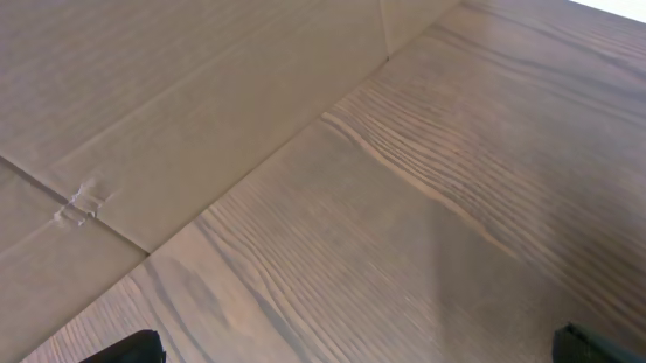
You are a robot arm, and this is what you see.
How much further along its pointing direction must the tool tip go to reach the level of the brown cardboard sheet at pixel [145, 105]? About 264 millimetres along the axis.
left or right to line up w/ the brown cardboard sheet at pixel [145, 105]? My answer: left.
